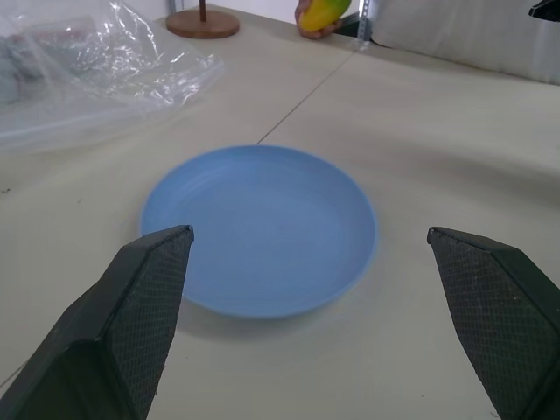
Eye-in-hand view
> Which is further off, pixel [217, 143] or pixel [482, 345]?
Pixel [217, 143] is deeper.
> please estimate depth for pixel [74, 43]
43.1 cm or so.
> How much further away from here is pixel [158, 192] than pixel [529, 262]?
Pixel [158, 192] is 23.4 cm farther back.
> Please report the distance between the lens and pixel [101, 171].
Estimated at 35.1 cm.
